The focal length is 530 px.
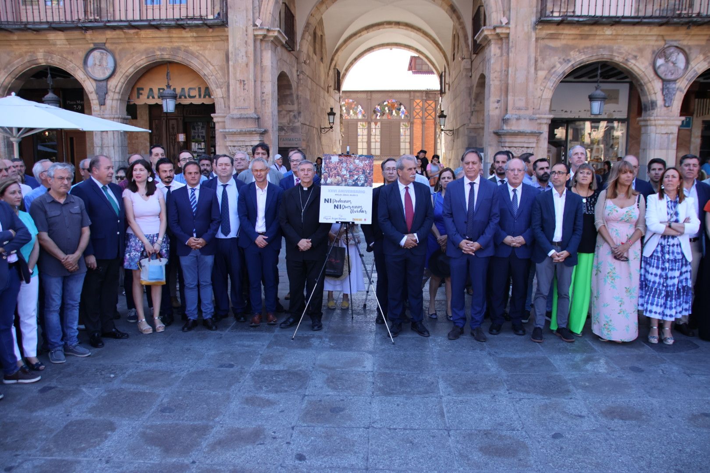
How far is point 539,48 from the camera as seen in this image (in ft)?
39.6

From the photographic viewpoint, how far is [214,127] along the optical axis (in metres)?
16.7

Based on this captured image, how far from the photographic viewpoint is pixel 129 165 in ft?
18.5

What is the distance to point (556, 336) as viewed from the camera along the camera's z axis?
5.66 meters

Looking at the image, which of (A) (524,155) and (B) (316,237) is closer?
(B) (316,237)

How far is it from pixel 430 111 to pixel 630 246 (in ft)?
101

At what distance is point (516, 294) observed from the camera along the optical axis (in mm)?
5742

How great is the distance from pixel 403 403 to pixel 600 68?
517 inches

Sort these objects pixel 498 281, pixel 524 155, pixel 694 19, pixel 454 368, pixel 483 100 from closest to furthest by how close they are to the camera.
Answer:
pixel 454 368 < pixel 498 281 < pixel 524 155 < pixel 694 19 < pixel 483 100

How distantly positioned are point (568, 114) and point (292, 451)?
46.3 ft

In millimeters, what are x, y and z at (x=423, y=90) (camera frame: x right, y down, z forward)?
(4441, -9435, 34406)

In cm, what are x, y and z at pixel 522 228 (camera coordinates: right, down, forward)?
(176, -8, 558)

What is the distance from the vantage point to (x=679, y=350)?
207 inches

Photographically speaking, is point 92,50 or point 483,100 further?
point 483,100

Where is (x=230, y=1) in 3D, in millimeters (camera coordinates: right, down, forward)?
(-2843, -5372, 12117)

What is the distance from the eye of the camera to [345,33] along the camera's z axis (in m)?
21.8

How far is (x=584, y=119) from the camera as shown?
49.3 feet

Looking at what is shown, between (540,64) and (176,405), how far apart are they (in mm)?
11120

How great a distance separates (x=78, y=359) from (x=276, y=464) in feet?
8.94

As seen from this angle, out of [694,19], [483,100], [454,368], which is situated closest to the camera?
[454,368]

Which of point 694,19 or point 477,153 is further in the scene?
point 694,19

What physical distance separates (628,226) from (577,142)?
11.0m

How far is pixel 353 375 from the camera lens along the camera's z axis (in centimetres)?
462
